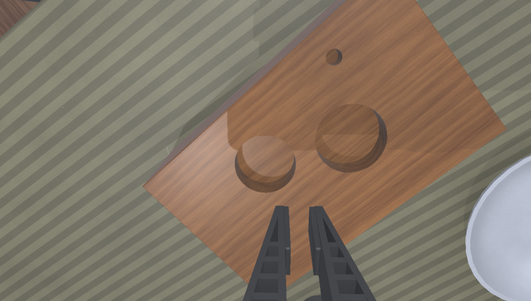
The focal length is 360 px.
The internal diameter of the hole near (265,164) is 3.1 cm.
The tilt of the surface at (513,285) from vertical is 40°.
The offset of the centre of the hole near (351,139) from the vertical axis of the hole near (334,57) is 4.0 cm.
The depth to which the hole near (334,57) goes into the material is 1.1 cm.
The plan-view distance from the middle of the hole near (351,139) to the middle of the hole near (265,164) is 4.4 cm.
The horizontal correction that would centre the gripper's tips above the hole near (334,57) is 5.4 cm.
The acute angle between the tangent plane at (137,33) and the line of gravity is 90°.
